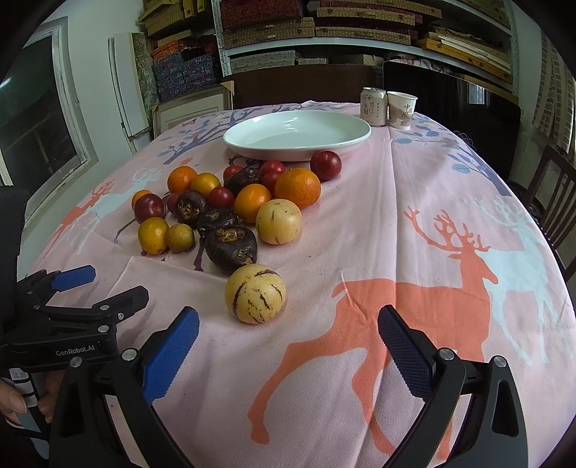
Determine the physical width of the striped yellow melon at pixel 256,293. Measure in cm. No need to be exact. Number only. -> 4
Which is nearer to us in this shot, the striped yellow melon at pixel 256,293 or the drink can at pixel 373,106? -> striped yellow melon
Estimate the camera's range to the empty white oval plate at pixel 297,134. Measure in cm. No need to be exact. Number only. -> 39
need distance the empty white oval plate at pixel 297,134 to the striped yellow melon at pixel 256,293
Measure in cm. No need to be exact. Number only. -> 36
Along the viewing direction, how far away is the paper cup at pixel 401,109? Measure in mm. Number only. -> 373
